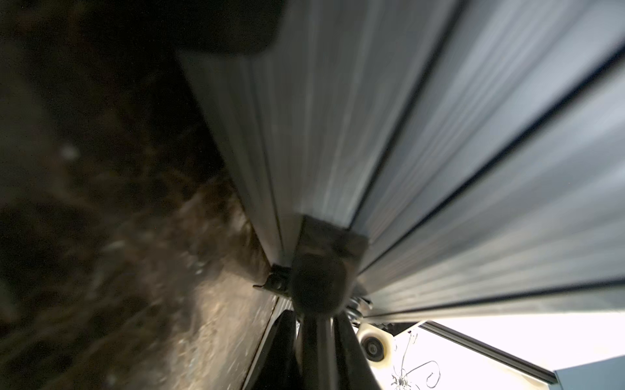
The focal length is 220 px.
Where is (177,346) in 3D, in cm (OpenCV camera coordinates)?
(-5.1, 5.4, 8.3)

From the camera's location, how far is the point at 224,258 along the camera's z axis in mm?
98

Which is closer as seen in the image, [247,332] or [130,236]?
[130,236]

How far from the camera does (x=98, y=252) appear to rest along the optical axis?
42mm

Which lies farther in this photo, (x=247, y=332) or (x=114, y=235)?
(x=247, y=332)

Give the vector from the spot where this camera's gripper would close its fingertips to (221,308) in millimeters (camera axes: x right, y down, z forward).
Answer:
(-47, 7, 22)

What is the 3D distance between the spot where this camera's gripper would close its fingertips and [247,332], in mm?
134

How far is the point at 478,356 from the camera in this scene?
70.3 cm

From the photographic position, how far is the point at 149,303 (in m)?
0.060

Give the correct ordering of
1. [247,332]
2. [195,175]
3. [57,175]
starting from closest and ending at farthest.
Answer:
[57,175]
[195,175]
[247,332]

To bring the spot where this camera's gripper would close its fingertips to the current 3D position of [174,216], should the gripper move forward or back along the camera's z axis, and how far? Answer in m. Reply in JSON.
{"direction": "back", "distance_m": 0.036}

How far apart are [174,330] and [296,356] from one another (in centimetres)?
4.5

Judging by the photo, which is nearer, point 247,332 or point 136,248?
point 136,248

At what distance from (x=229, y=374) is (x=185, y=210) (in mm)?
180

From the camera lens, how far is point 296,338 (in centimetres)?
7.3

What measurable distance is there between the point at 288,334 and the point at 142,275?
0.045 metres

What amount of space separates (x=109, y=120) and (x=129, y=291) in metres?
0.038

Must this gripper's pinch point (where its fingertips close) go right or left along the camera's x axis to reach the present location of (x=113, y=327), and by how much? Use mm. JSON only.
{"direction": "left", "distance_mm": 46}

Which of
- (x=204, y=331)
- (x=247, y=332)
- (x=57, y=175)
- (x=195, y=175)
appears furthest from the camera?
(x=247, y=332)

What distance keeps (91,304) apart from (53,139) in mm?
32

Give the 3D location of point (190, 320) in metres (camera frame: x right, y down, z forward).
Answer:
(-0.048, 0.047, 0.087)

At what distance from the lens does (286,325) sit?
0.247 ft

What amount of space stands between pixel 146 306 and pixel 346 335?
0.192 ft

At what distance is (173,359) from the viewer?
83 millimetres

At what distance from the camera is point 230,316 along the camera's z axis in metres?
0.135

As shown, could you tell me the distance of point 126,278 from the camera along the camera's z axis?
50 mm

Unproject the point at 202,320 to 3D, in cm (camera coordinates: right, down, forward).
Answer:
(-4.8, 5.3, 9.7)
